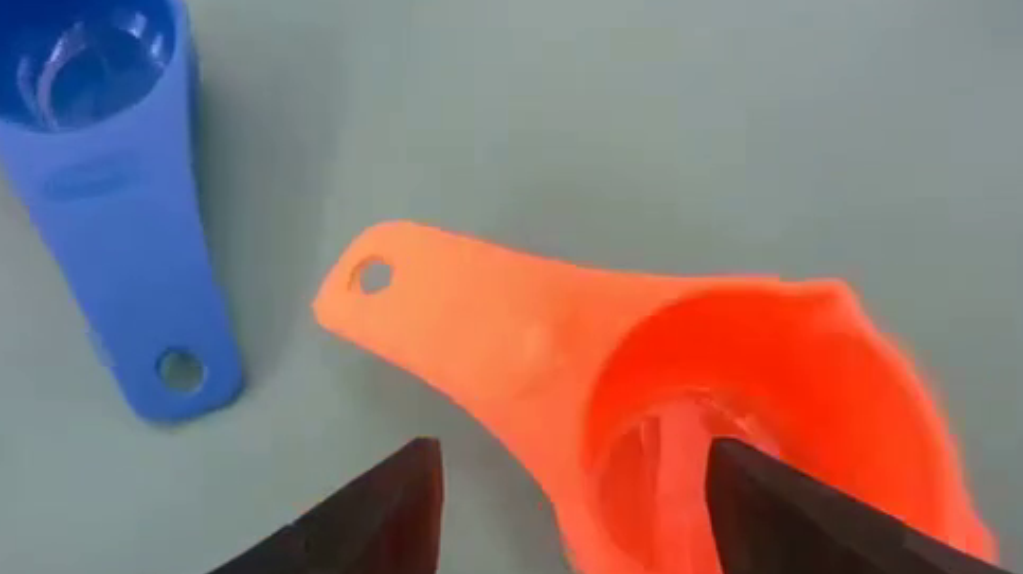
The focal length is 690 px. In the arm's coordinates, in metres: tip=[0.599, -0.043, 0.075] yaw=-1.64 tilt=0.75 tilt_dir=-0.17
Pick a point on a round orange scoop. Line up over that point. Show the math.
Round orange scoop: pixel (496, 329)
Spot straight below the gripper: (562, 487)
Offset right in the image ≈ -0.012 m
Offset up in the image ≈ 0.031 m
Image right, in the arm's axes = (cos(yaw), sin(yaw)) = (cos(-1.64), sin(-1.64)) = (-0.069, -0.998)
Image up, in the arm's axes = (-sin(yaw), cos(yaw)) = (0.998, -0.069)
Move = offset right · image right + offset up · image up = -0.012 · (-0.069, -0.998) + 0.031 · (0.998, -0.069) = (0.032, 0.010) m
Goal = tip + move = (0.599, -0.043) + (0.032, 0.010) = (0.631, -0.033) m
Length of the move = √(0.032² + 0.010²) = 0.034 m
Lined up already (within 0.02 m)? 0.034 ≥ 0.02, so no
